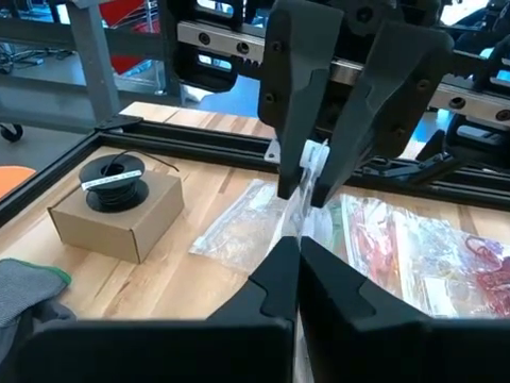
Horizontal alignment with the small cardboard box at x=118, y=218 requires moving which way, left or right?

left

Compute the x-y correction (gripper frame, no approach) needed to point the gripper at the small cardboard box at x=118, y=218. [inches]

left 6.6, then down 3.6

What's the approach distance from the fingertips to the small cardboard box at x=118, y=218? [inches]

9.3

